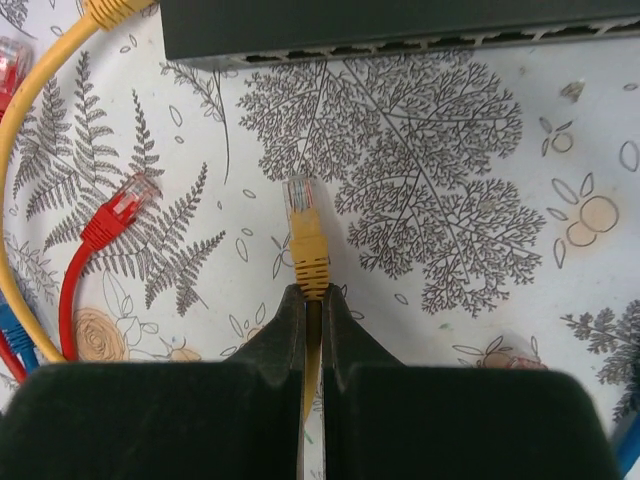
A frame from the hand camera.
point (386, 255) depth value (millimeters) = 142
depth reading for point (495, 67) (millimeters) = 117
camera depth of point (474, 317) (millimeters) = 138
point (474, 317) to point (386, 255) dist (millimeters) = 38
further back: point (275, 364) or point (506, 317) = point (506, 317)
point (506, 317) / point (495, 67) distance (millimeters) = 81
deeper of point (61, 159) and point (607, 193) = point (61, 159)
